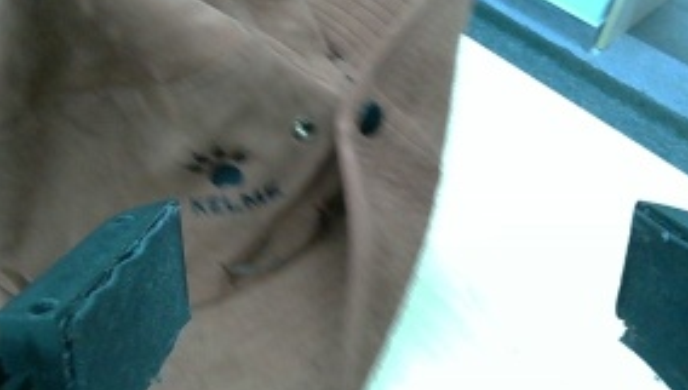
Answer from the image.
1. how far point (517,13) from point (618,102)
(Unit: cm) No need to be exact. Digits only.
39
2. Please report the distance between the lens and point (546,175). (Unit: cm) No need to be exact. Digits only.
48
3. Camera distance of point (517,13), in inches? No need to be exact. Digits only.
61
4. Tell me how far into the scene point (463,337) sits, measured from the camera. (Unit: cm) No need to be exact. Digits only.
39
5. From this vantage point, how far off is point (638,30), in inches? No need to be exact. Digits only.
61
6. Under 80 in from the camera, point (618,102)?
yes
